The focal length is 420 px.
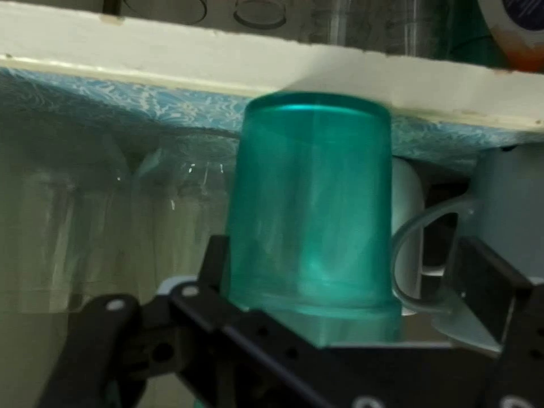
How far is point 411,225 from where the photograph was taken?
0.22m

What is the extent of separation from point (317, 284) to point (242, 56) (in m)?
0.09

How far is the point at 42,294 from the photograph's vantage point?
0.23 meters

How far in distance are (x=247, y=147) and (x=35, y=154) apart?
15.5 centimetres

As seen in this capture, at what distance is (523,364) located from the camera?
0.269 ft

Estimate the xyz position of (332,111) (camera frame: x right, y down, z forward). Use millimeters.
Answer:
(23, -36, 162)

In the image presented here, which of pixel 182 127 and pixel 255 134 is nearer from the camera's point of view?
pixel 255 134

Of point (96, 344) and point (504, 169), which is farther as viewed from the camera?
point (504, 169)

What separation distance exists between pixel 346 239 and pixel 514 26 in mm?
282

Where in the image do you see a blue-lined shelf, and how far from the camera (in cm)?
(83, 47), 15.4 cm

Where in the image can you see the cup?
(313, 216)

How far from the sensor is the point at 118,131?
261 mm

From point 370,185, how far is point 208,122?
9.9 centimetres

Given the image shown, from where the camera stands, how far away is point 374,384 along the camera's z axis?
2.96 inches

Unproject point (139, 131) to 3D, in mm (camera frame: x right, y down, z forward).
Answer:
(-83, -45, 258)

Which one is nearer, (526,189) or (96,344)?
(96,344)

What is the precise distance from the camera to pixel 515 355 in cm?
8.5

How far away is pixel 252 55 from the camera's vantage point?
0.536 ft

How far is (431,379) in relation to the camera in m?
0.09
